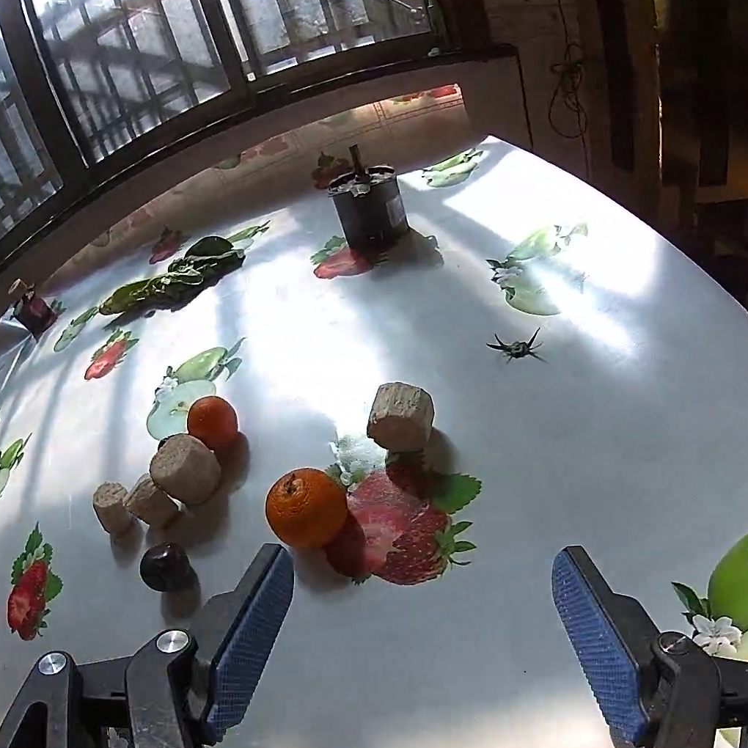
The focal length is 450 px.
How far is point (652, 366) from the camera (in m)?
0.20
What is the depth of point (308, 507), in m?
0.18
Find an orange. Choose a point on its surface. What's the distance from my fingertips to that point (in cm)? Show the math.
Where the fingertips would meet: at (424, 555), depth ≈ 12.9 cm
Orange: at (307, 502), depth ≈ 17.7 cm
Ahead = object depth − fingertip depth = 17.7 − 12.9 = 4.8 cm
Right of the fingertips ≈ -4.7 cm
Down from the fingertips ≈ -0.8 cm
Distance = √(ahead² + right² + down²) = √(4.8² + (-4.7)² + (-0.8)²) = 6.8 cm
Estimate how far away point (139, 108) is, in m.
0.91
